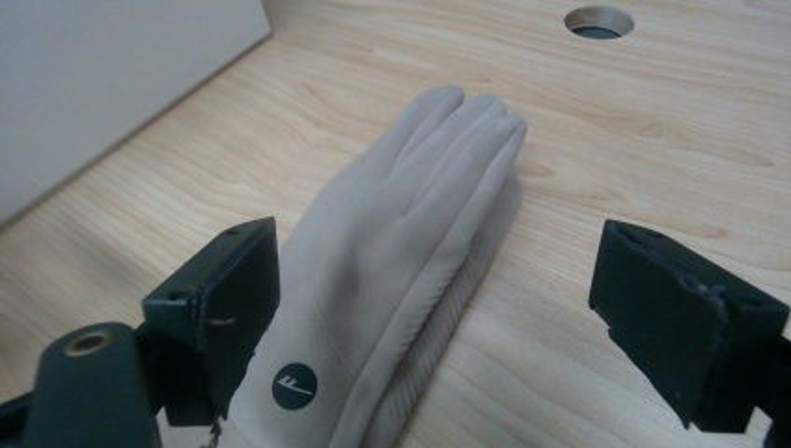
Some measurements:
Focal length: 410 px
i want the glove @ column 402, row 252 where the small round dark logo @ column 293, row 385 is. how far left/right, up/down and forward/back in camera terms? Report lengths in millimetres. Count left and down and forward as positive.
(38, 44, -34)
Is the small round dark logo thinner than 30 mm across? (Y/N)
Y.
